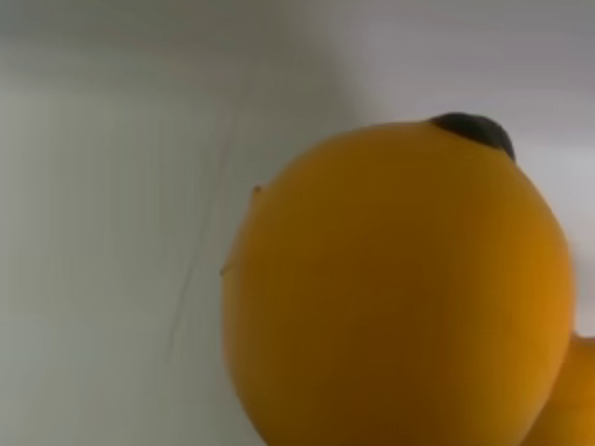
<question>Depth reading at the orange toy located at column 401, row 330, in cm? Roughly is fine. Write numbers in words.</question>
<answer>seven centimetres</answer>
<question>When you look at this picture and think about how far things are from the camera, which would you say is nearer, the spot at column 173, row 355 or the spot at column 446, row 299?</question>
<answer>the spot at column 446, row 299</answer>
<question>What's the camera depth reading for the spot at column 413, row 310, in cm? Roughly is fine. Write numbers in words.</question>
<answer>seven centimetres</answer>
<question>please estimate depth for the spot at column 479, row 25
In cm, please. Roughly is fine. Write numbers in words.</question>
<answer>twenty-two centimetres</answer>
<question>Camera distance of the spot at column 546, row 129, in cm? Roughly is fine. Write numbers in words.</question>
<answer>twenty centimetres</answer>
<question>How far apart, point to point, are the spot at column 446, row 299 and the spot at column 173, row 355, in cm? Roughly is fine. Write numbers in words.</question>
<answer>fifteen centimetres</answer>
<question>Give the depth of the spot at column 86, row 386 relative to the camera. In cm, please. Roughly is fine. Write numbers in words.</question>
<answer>twenty-one centimetres</answer>
